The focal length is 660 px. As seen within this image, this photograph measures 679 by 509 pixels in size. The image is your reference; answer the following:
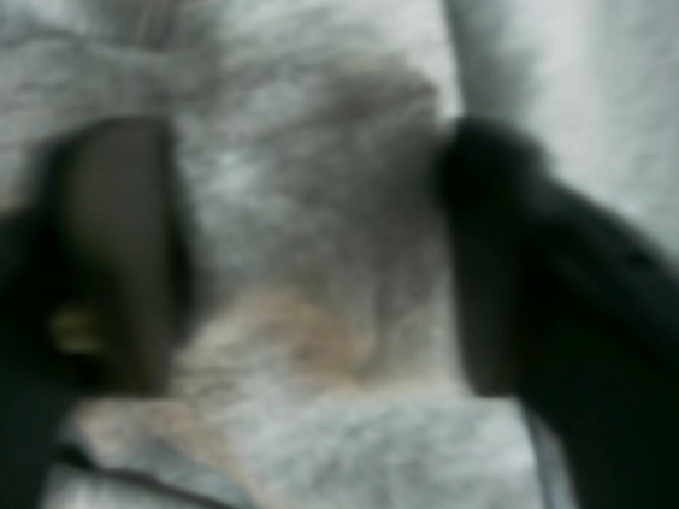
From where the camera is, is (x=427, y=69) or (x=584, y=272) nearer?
(x=584, y=272)

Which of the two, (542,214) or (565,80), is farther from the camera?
(565,80)

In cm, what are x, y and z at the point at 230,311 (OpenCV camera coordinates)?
(-1.9, 1.0, 11.4)

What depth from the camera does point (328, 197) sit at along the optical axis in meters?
0.107

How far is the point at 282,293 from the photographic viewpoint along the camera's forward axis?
113mm

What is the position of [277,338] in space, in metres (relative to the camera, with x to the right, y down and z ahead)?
(-0.011, 0.014, 0.116)

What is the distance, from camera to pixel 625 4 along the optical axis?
12.3cm

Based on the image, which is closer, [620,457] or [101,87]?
[620,457]

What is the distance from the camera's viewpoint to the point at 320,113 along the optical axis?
0.107 m

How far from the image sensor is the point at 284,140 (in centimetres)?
10.8

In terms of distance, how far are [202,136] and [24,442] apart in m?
0.056

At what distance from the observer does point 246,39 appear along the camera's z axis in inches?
4.51

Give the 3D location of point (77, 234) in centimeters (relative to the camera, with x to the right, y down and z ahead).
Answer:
(-3.5, -0.3, 8.5)

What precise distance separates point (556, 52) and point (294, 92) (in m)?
0.051

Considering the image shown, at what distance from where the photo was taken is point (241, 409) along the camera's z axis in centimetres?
11.8

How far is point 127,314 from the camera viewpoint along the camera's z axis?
9.3 cm

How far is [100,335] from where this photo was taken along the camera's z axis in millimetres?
94

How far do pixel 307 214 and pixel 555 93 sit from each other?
55mm

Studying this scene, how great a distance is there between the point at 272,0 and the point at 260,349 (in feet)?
0.202

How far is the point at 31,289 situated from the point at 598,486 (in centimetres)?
7.2

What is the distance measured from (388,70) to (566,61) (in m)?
0.038
